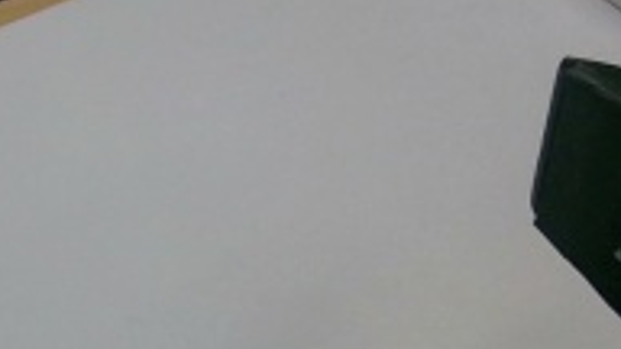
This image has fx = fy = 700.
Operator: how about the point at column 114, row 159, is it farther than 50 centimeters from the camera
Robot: No.
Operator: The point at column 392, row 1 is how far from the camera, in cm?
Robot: 43 centimeters.
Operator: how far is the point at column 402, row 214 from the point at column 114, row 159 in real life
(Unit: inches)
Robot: 5 inches.
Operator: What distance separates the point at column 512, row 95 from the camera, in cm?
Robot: 34 centimeters.
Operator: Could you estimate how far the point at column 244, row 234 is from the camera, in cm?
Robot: 28 centimeters.
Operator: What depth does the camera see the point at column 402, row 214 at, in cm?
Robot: 28 centimeters.
